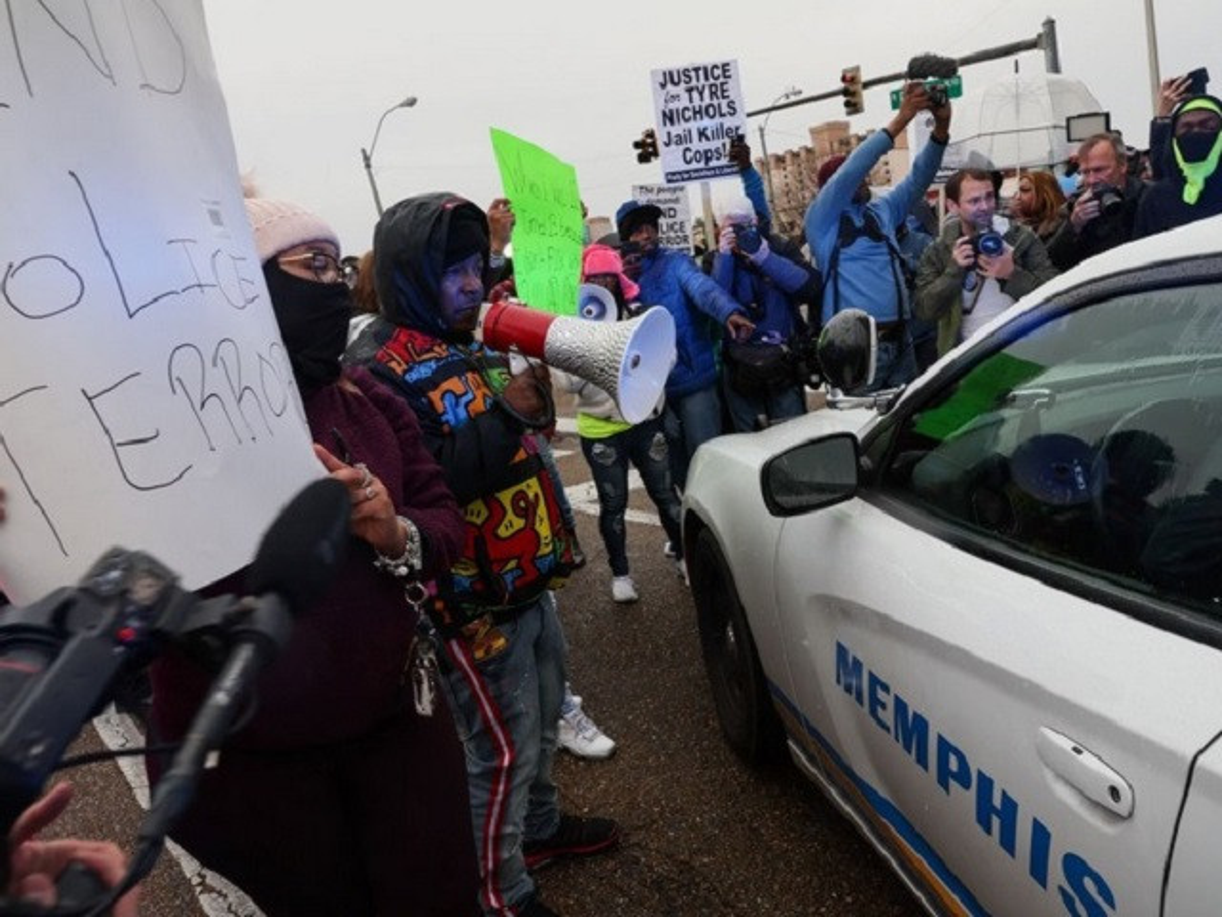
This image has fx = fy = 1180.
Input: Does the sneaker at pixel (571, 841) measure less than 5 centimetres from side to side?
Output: no
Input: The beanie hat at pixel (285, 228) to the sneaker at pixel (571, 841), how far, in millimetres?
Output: 1741 millimetres
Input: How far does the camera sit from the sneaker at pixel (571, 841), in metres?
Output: 3.006 metres
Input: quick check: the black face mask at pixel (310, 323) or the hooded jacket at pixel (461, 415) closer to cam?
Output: the black face mask
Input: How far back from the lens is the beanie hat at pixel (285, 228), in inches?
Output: 79.8 inches
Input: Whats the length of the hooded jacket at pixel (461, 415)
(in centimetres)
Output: 86.0 centimetres
